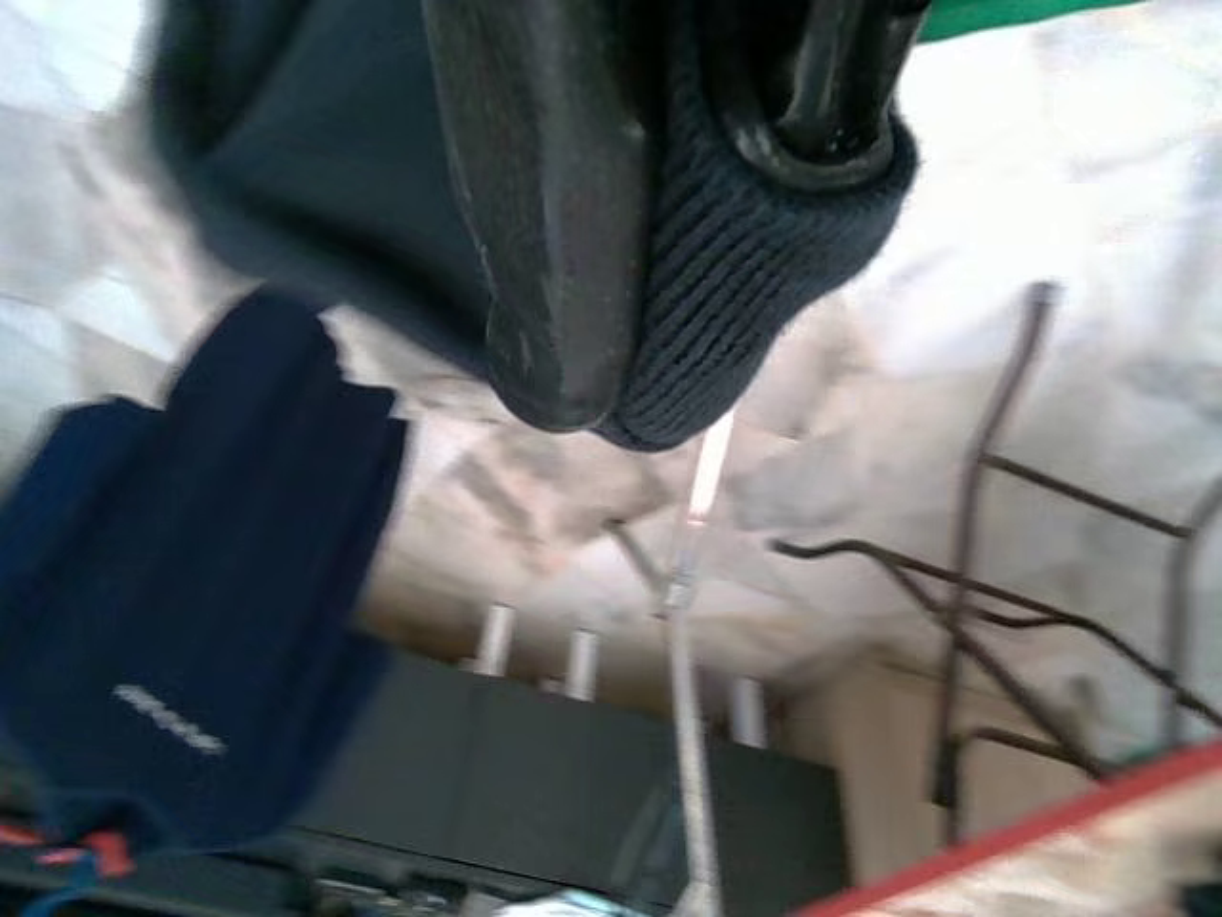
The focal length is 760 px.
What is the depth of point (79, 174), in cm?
90.0
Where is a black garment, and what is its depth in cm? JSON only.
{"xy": [149, 679], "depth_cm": 57.4}
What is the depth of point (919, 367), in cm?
99.2
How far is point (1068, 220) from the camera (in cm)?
85.9
